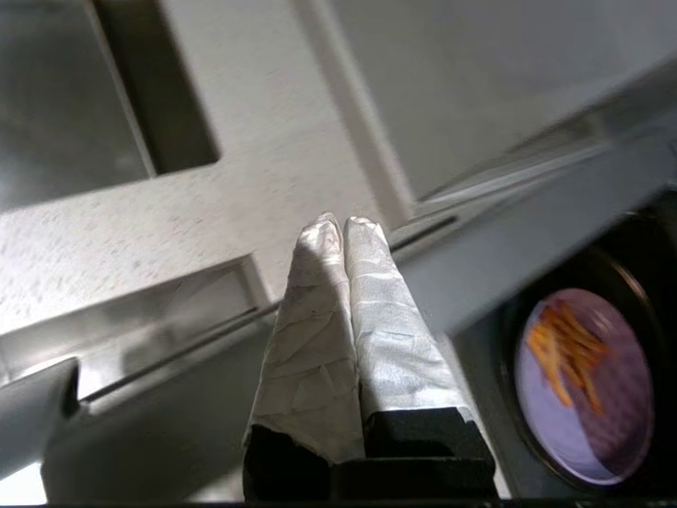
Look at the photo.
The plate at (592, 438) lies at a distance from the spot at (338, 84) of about 47.6cm.
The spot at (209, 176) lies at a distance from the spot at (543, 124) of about 30.4cm.
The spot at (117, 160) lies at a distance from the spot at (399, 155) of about 40.4cm.
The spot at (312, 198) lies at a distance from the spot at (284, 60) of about 17.3cm.
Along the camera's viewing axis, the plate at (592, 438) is 50.2cm out.
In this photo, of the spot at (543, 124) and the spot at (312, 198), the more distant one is the spot at (312, 198).
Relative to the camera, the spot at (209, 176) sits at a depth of 45.6cm.
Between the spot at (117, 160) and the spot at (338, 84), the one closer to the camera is the spot at (338, 84).
